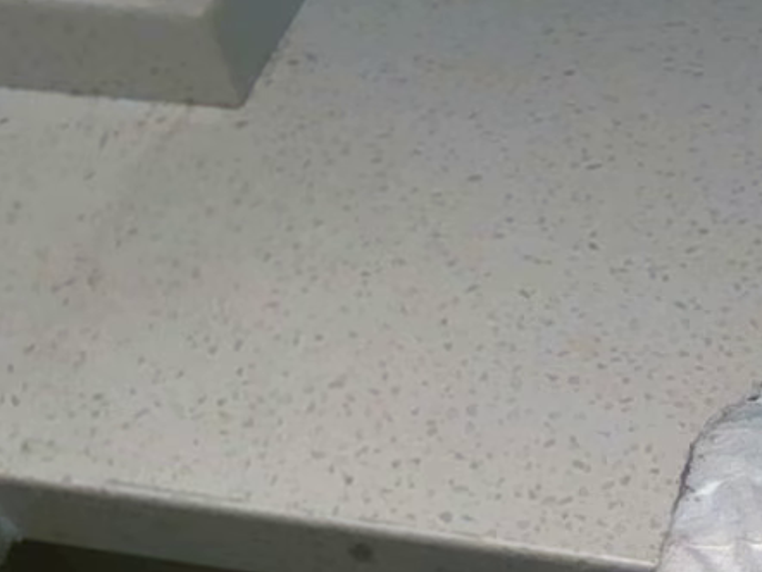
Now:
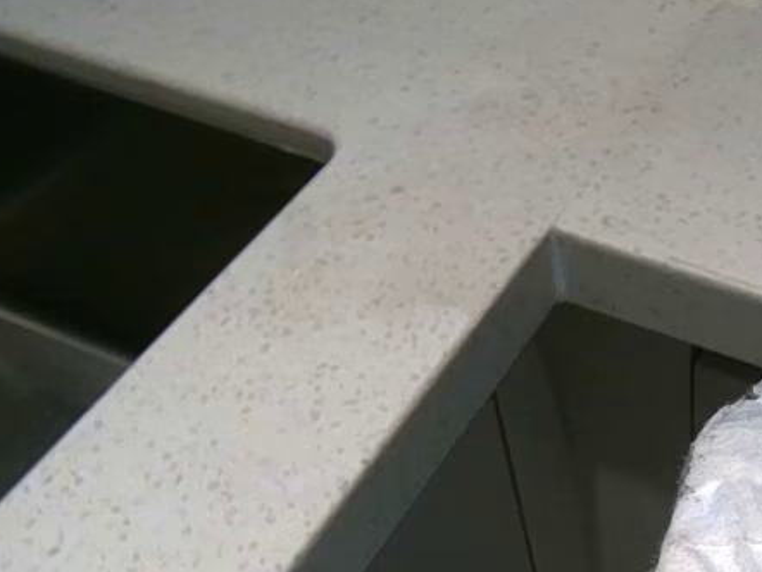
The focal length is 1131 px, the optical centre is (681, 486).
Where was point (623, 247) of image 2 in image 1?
[46, 478]
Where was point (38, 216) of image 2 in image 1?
out of view
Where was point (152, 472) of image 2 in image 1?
out of view
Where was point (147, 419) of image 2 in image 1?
out of view
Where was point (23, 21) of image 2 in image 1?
out of view
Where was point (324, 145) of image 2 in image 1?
out of view
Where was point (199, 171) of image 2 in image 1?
out of view
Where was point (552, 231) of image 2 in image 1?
out of view
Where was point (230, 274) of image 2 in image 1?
out of view
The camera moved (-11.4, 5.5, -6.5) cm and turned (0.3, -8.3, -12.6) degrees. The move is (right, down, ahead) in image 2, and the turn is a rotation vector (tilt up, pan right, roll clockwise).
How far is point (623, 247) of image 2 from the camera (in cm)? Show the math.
In image 1: (46, 478)
Lens distortion: small
Without the rotation = (46, 478) rotated by (-0.3, 8.3, 12.6) degrees = (260, 372)
Parallax in x = 260 - 623 = -363 px
Pixels from centre = 260 - 681 = -421 px
Depth = (focal length × move right - pixels from centre × move ahead) / parallax = (1131 × (-11.4) - (-421) × (-6.5)) / (-363) = (-12893.4 - 2736.5) / (-363) = -15629.9 / (-363) = 43.1 cm
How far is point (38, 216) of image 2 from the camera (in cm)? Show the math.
In image 1: out of view, so can't triangulate
Depth ≈ 61.4 cm
